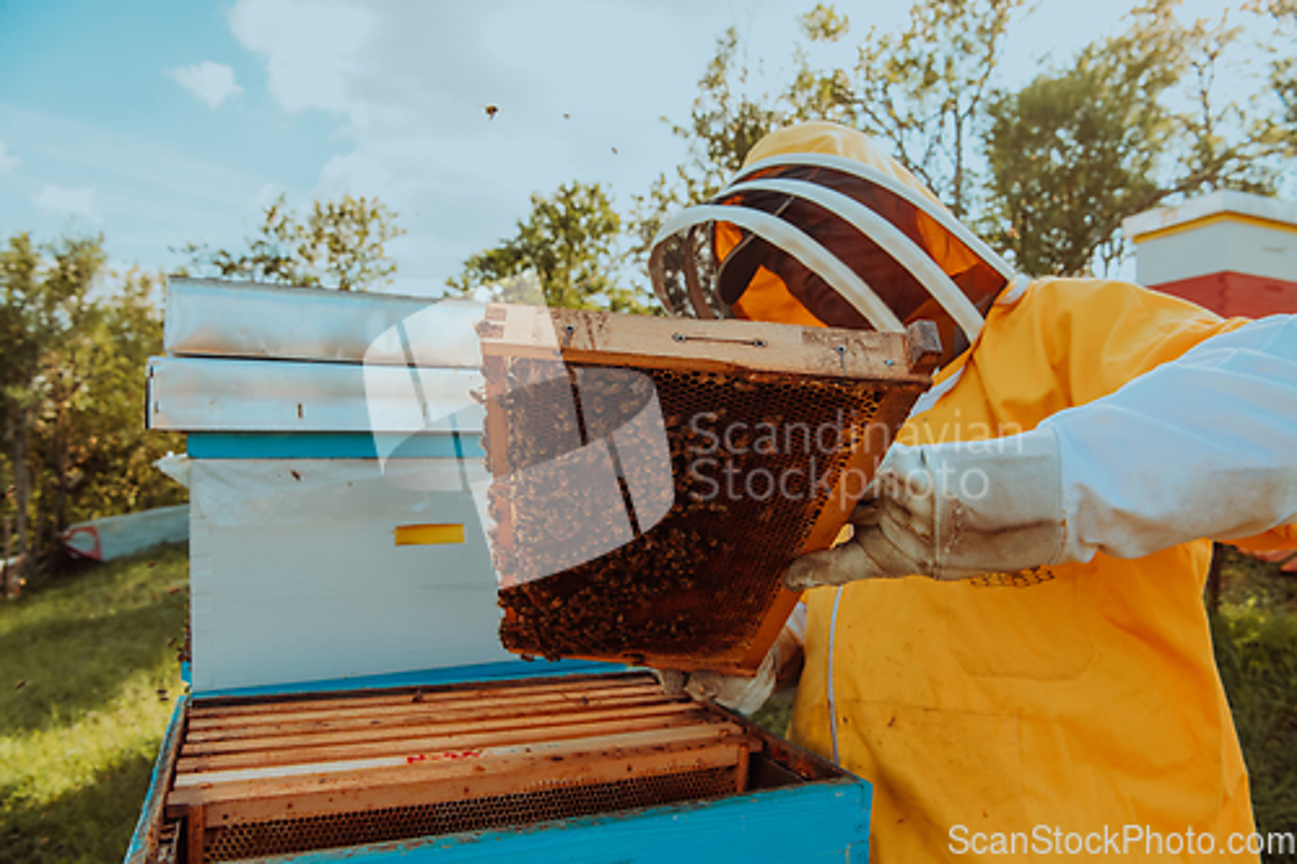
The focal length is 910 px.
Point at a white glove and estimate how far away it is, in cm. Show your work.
Position in the image: (950, 515)
Opposite edges: (784, 574), (1059, 478)
Apparent span = sqrt((1059 - 784)^2 + (574 - 478)^2) = 291 px
Physical span ≈ 24.4 cm
Depth = focal length * physical span / apparent span = 910 * 24.4 / 291 = 76.3 cm
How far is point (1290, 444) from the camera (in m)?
0.734
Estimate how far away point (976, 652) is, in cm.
95.0
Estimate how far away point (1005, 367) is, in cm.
98.5
